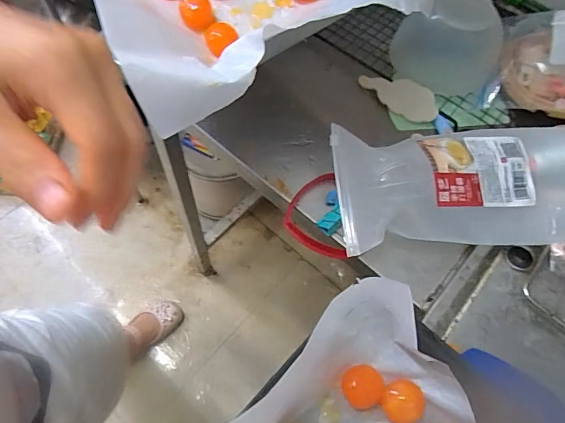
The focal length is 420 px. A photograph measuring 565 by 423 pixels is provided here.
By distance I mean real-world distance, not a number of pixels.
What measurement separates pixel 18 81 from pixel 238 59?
17.7 centimetres

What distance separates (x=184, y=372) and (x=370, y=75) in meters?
0.982

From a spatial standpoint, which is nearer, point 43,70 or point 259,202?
point 43,70

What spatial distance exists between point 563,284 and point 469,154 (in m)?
0.148

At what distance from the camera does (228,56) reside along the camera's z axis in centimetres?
31.1

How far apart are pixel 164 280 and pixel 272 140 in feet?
2.948

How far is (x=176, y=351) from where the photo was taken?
119.9cm

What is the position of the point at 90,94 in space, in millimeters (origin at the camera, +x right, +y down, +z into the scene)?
(-79, -48, 163)

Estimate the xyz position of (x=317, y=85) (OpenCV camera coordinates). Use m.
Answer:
(0.045, -0.165, 0.542)

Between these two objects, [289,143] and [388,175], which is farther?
[289,143]

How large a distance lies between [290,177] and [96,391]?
373 mm

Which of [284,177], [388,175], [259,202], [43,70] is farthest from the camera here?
[259,202]

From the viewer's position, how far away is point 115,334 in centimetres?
66.4

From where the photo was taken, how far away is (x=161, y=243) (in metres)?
1.308

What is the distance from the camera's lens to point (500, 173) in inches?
17.01

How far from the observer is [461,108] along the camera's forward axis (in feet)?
1.651

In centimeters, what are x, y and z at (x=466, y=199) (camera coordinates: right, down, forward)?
(17.2, -1.2, 41.1)

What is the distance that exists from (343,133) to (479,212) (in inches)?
5.84

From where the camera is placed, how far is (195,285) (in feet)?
4.196

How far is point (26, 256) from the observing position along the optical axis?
1.257 m

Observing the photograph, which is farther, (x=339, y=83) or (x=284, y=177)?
(x=339, y=83)

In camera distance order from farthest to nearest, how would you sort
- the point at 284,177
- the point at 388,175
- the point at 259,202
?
1. the point at 259,202
2. the point at 284,177
3. the point at 388,175

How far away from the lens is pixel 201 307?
124.7 cm
